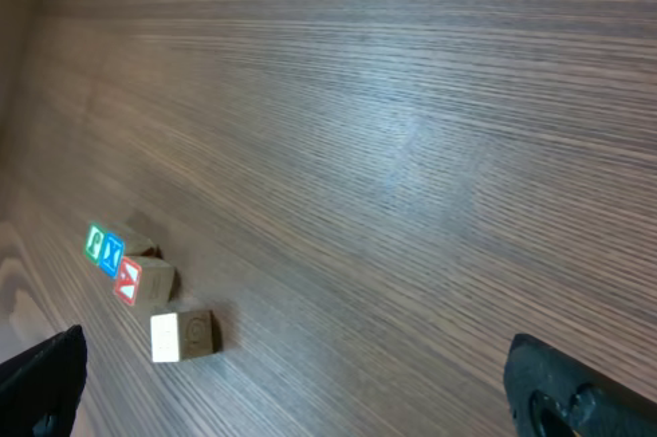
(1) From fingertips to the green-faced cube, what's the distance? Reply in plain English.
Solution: It measures 30.8 cm.
